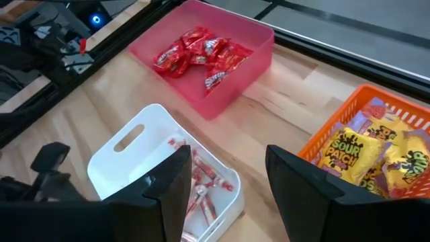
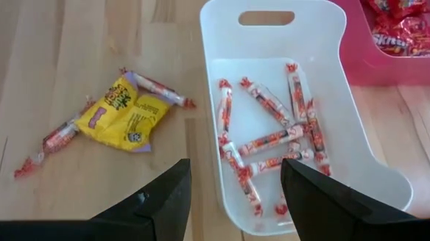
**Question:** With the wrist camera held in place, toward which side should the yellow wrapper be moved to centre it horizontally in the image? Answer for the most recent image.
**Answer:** right

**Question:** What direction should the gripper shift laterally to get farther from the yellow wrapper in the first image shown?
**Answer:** left

